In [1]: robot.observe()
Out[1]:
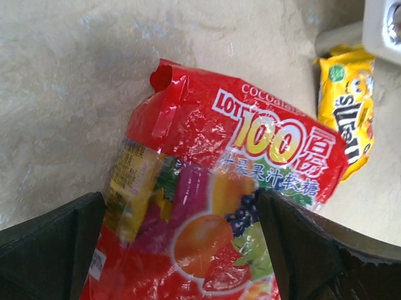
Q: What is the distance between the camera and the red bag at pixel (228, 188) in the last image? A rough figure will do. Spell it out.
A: One hundred forty millimetres
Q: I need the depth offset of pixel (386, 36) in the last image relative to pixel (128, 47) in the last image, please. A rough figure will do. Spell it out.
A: Thirty-three millimetres
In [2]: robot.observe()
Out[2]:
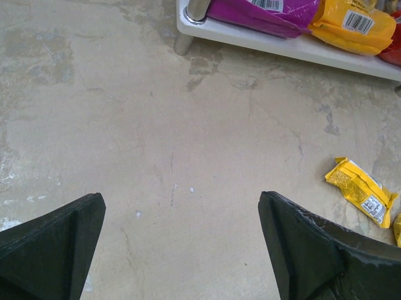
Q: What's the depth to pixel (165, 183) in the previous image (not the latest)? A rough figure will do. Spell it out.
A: One hundred twenty-eight millimetres
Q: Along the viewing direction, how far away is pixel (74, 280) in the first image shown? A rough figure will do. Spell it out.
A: One hundred eleven millimetres
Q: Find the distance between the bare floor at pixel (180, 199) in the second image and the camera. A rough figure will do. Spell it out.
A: Three hundred twenty-four millimetres
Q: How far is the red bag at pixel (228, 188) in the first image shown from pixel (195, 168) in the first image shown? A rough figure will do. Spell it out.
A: Twenty-two millimetres
